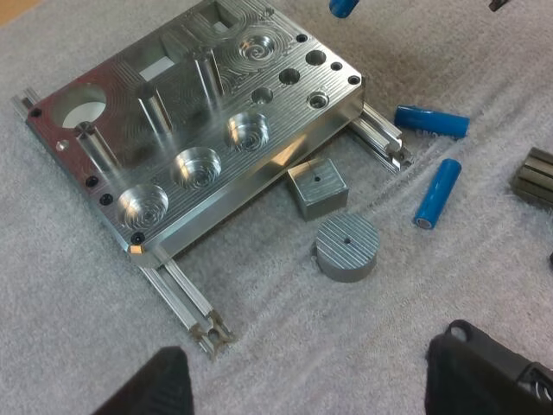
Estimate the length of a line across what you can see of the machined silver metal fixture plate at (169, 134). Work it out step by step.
Physical size ≈ 24.3 cm
Opposite edges: (81, 189), (297, 25)
Size in pixels = √((297 − 81)² + (189 − 25)²) = 271 px
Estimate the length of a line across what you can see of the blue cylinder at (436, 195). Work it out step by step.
Physical size ≈ 6.8 cm
Opposite edges: (421, 228), (454, 160)
Size in pixels = √((454 − 421)² + (228 − 160)²) = 76 px
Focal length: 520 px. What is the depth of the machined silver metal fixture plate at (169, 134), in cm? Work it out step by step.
Distance from the camera = focal length × physical size ÷ size in pixels = 520 × 24.3 ÷ 271 = 46.6 cm
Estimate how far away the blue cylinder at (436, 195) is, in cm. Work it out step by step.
Distance from the camera = focal length × physical size ÷ size in pixels = 520 × 6.8 ÷ 76 = 46.5 cm
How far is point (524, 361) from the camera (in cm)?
37.5
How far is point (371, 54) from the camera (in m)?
0.54
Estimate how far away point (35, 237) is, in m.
0.47
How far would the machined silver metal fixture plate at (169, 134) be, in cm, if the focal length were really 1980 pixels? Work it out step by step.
Distance from the camera = focal length × physical size ÷ size in pixels = 1980 × 24.3 ÷ 271 = 177.5 cm
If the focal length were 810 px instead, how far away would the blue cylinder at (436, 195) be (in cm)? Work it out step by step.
Distance from the camera = focal length × physical size ÷ size in pixels = 810 × 6.8 ÷ 76 = 72.5 cm
